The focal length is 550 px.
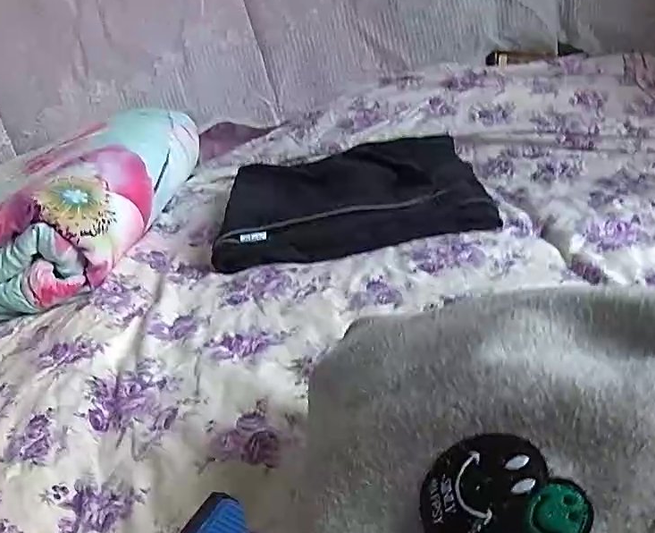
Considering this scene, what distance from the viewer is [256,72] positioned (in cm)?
85.0

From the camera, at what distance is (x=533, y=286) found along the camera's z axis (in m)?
0.377

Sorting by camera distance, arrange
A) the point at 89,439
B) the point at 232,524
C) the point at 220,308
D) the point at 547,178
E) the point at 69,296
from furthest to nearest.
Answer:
the point at 547,178, the point at 69,296, the point at 220,308, the point at 89,439, the point at 232,524

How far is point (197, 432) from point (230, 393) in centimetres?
3.7

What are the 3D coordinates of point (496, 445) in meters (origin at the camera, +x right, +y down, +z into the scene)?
(0.047, 0.050, 0.143)

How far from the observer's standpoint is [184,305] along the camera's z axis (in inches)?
18.53

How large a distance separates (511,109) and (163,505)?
661 millimetres

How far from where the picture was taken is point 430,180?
54.2 centimetres

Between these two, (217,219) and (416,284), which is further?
(217,219)

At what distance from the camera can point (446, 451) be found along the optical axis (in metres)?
0.153

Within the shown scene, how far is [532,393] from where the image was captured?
0.481ft

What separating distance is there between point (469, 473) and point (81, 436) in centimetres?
26.8

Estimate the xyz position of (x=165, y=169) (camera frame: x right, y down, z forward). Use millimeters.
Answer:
(-219, -131, 705)

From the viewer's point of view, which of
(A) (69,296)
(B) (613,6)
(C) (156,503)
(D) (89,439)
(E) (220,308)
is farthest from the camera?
(B) (613,6)

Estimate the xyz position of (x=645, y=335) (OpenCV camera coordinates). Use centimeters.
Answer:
(10.0, 2.0, 15.2)

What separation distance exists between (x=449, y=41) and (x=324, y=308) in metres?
0.558

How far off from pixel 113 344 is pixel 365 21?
611 millimetres

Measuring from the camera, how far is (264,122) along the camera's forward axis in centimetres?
88.1

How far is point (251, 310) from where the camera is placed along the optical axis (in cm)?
43.7

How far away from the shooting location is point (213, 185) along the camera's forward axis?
773mm

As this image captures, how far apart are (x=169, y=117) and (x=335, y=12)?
0.965 ft

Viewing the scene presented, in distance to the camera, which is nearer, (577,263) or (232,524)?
(232,524)

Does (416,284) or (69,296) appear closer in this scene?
(416,284)
